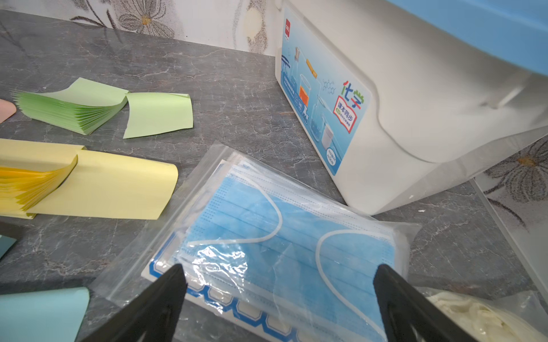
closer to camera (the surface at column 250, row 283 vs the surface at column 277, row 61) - The surface at column 250, row 283.
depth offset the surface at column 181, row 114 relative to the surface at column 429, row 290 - 107 mm.
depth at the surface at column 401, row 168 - 141 mm.
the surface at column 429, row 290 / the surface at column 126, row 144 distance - 355 mm.
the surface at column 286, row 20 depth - 238 mm.
